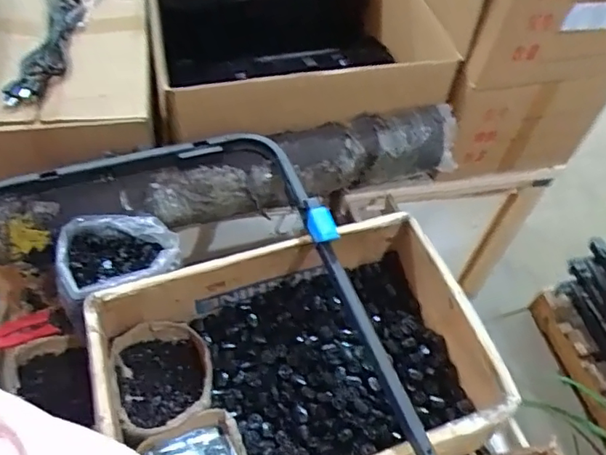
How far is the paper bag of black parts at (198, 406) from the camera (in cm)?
83.3
